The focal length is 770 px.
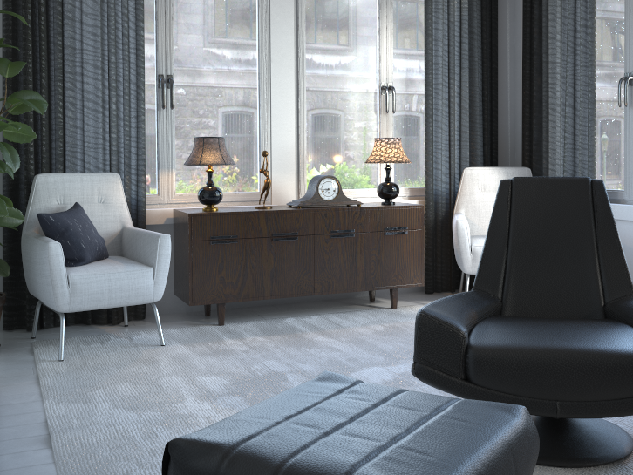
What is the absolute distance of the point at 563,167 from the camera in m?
4.65

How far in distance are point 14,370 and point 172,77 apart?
1850mm

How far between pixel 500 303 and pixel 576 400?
580mm

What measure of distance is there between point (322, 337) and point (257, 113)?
59.0 inches

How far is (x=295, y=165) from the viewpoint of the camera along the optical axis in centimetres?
474

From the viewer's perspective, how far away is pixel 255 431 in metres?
1.51

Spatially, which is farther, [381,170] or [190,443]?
[381,170]

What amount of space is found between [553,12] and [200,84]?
2.24 metres

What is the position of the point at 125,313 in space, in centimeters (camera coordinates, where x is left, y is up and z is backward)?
(101, -40, -417)

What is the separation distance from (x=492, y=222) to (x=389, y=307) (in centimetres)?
192

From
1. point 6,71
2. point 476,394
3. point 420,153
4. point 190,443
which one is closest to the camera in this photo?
point 190,443

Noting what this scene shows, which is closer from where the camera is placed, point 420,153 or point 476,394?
point 476,394

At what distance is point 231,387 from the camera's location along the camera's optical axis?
3.06 m

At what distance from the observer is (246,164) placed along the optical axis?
4632mm

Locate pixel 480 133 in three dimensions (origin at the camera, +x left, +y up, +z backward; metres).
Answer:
(-1.09, 0.69, -5.05)

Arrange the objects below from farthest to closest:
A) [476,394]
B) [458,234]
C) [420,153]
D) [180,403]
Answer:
[420,153]
[458,234]
[180,403]
[476,394]

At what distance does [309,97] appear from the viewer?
187 inches

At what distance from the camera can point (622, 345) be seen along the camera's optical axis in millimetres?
2171

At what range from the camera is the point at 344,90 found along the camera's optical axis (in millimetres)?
4830

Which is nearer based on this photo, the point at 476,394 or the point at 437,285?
the point at 476,394

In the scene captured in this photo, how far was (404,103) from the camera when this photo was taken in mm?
4999

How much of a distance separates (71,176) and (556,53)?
2.96 meters

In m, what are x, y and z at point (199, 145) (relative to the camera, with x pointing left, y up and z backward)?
(0.62, 0.49, -4.09)
